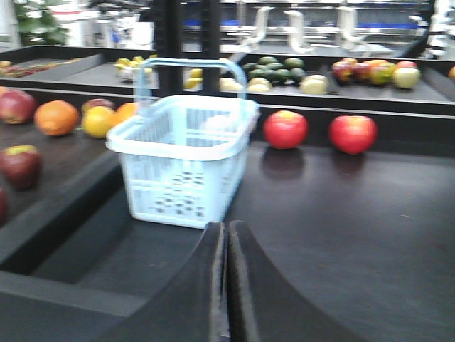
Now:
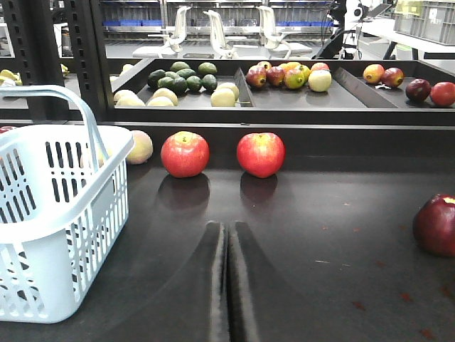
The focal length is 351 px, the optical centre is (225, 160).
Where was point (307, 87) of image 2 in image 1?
[390, 84]
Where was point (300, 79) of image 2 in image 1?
[385, 75]
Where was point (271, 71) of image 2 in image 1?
[357, 67]
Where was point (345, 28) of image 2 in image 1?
[432, 30]
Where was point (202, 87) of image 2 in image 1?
[290, 80]
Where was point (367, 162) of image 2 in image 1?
[452, 150]
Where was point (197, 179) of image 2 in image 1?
[294, 151]
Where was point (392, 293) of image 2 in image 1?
out of view
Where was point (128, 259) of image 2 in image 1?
[248, 199]
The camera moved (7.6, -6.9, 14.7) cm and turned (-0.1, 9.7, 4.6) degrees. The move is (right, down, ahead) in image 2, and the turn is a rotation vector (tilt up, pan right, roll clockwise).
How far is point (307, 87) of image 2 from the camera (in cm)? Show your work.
Match in image 1: (390, 84)
Lens distortion: small
With the camera's turn undone = (390, 84) rotated by (0.1, -9.7, -4.6) degrees = (316, 78)
Disparity in x = 316 - 307 = 9 px, too small to triangulate
Depth ≈ 142.2 cm
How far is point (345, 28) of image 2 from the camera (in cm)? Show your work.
Match in image 1: (432, 30)
Lens distortion: small
With the camera's turn undone = (432, 30) rotated by (0.1, -9.7, -4.6) degrees = (349, 27)
Disparity in x = 349 - 345 = 4 px, too small to triangulate
Depth ≈ 227.5 cm
